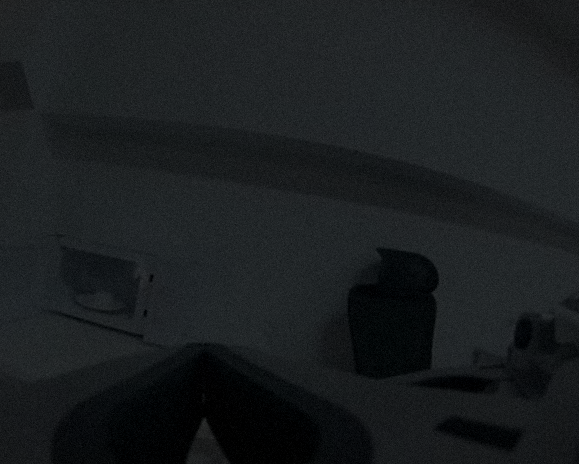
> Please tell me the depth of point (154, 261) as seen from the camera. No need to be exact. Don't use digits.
Sixty-five centimetres
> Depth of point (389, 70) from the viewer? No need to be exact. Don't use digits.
One hundred centimetres
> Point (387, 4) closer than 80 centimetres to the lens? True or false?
False
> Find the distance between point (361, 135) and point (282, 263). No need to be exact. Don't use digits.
Fifty-five centimetres
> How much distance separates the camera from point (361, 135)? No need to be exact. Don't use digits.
Ninety-five centimetres
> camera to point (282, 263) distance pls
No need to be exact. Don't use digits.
One hundred three centimetres
